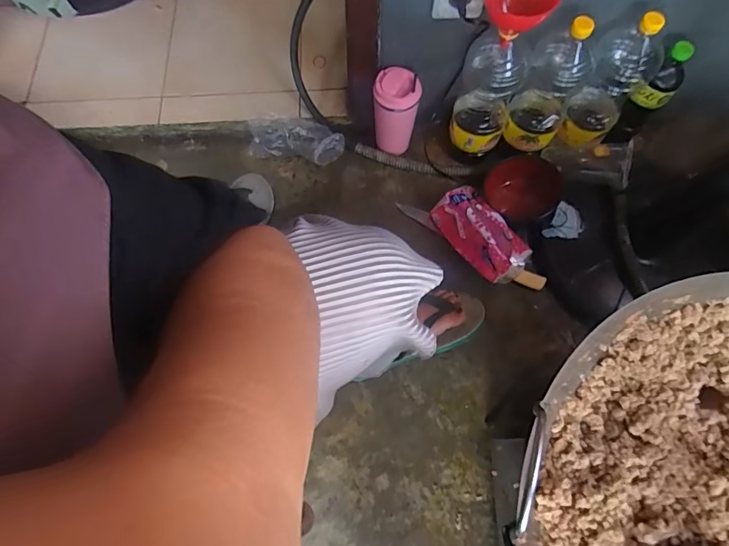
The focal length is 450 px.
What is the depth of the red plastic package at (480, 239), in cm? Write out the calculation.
Endpoints: (448, 191), (523, 266)
True size ≈ 19.9 cm
Apparent size = √((523 − 448)² + (266 − 191)²) = 106 px
Depth = focal length × true size / apparent size = 450 × 19.9 / 106 = 84.5 cm
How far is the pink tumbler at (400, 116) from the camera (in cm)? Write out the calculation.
Endpoints: (403, 67), (382, 151)
True size ≈ 16.5 cm
Apparent size = √((403 − 382)² + (151 − 67)²) = 87 px
Depth = focal length × true size / apparent size = 450 × 16.5 / 87 = 85.3 cm
